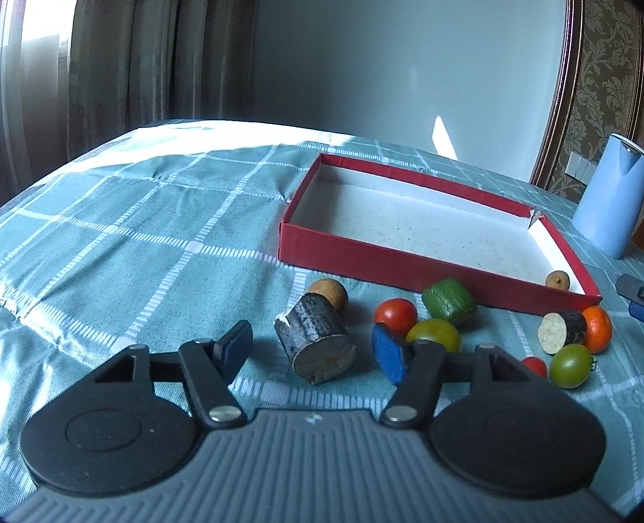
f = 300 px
1. Identify the one closer to the camera: the red tomato at pixel column 396, row 316 or the surface at column 271, row 157.
red tomato at pixel column 396, row 316
2. Where in the image do you see a red tray, and how far from the camera (in meters)?
column 362, row 257, 0.202 m
